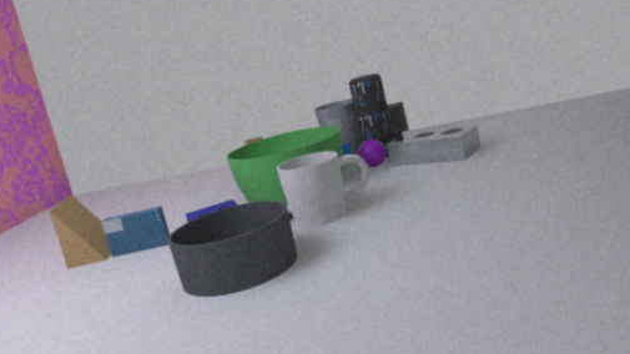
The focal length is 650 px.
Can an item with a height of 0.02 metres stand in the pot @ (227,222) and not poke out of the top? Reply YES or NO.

YES.

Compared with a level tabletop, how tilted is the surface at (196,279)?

88°.

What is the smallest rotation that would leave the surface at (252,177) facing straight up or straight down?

82°.

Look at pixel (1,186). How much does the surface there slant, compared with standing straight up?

0°.

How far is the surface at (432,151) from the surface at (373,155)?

0.09 metres.

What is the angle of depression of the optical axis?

13°.

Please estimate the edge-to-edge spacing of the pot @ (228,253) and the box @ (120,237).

0.13 metres.

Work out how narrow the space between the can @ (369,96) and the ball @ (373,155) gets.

0.02 metres.

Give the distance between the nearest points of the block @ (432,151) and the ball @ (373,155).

0.01 metres.

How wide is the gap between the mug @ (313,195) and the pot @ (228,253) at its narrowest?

0.05 metres.

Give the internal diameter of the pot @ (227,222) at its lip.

0.12 metres.

